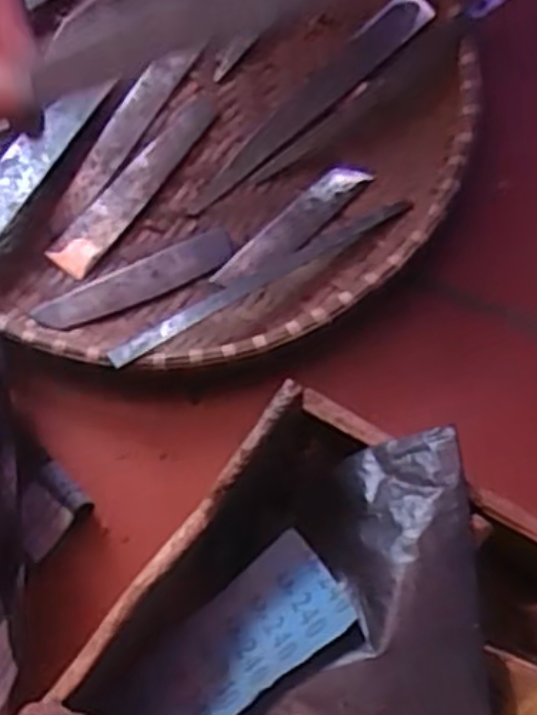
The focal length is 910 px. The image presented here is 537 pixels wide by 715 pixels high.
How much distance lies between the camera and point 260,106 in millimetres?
533

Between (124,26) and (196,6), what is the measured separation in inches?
0.75

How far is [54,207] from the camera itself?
51.3 cm

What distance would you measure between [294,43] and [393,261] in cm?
15.8

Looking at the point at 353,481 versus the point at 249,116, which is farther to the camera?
the point at 249,116

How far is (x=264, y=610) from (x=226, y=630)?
0.74 inches

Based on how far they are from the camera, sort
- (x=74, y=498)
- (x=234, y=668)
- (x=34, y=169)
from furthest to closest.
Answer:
(x=34, y=169) → (x=74, y=498) → (x=234, y=668)

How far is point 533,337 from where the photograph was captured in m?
0.49

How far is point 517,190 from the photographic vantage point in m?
0.54

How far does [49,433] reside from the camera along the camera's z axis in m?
0.48

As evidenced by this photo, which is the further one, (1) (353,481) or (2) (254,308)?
(2) (254,308)

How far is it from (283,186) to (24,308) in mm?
158

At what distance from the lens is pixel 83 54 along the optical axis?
0.798 ft

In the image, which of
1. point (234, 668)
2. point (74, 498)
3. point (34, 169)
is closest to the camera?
point (234, 668)

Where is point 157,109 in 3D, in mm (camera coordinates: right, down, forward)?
(-63, -142, 536)

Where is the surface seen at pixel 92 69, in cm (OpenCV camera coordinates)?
(-4.7, -7.6, 25.0)

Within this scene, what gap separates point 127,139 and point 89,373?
0.15m

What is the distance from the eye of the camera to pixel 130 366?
46.3cm

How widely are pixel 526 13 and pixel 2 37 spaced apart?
38.2 cm

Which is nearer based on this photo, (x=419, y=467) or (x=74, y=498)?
(x=419, y=467)

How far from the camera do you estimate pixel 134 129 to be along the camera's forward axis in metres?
0.53

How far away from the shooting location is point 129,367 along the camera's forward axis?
46.3cm

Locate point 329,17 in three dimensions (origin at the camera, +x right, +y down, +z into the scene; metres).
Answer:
(0.035, -0.196, 0.542)
